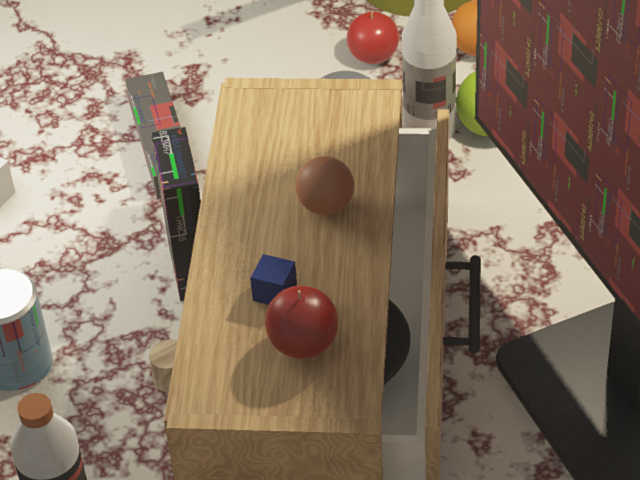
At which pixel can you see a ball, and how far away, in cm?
(324, 185), 165.9 cm

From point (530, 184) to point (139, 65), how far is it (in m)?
0.599

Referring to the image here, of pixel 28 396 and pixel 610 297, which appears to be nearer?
pixel 28 396

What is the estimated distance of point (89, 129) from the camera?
206.3 centimetres

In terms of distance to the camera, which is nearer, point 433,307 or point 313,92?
point 433,307

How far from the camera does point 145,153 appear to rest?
78.69 inches

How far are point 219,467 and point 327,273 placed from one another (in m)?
0.213

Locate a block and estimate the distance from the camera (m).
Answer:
(272, 278), 1.601 m

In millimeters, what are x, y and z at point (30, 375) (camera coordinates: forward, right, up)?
(1776, -292, -137)

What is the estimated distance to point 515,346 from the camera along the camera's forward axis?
178.7cm

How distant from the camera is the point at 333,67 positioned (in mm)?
2120

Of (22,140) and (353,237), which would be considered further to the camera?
(22,140)

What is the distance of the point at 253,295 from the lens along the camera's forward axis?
1619 millimetres

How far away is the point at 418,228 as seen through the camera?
6.226ft

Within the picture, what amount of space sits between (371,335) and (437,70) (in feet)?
1.471

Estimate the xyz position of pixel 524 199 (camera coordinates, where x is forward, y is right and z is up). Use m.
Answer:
(1.948, 0.226, 0.045)

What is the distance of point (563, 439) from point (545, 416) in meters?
0.032

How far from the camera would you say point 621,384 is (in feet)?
5.674

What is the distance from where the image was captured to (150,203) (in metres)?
1.971
